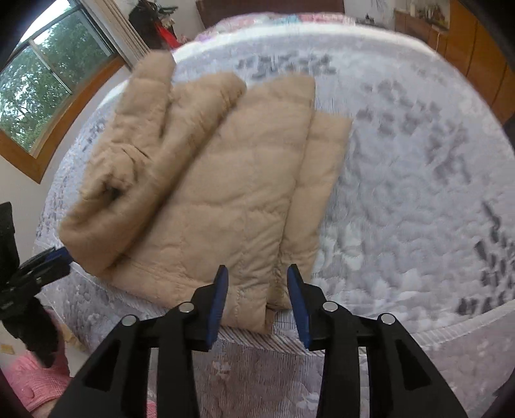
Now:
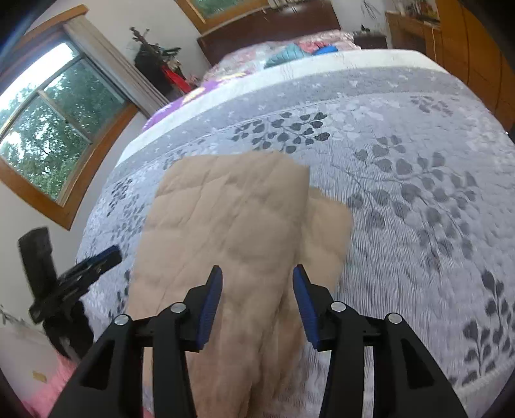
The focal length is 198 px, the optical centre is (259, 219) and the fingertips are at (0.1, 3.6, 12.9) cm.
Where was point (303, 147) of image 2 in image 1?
[310, 75]
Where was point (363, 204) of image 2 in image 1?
[370, 119]
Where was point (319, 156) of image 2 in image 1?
[326, 81]
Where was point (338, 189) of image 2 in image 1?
[345, 105]
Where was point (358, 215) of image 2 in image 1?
[365, 126]
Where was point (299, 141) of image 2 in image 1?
[306, 71]
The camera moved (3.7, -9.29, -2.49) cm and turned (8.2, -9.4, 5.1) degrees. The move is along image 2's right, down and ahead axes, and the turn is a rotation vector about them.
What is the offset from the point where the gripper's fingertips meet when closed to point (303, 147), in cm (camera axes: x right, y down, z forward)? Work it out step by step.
Match in image 1: (310, 75)
Lens distortion: too large to triangulate
Estimated depth ≈ 29.3 cm
Right of the camera ≈ 7.0 cm
Down from the camera ≈ -11.5 cm
From the fingertips = (right, down, depth) - fingertips = (7.0, -11.5, 29.3) - (0.1, 3.6, 12.9) = (6.9, -15.1, 16.4) cm
If I closed now, would that point be between the fingertips? no
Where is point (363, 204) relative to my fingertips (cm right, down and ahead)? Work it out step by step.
Match in image 1: (370, 119)
Lens distortion: too large to triangulate
Estimated depth ≈ 20.9 cm
Right of the camera ≈ 12.3 cm
Down from the camera ≈ -1.7 cm
From the fingertips = (right, down, depth) - fingertips = (12.3, -1.7, 20.9) - (0.1, 3.6, 12.9) = (12.2, -5.3, 8.0) cm
If I closed now, would that point be between the fingertips? no
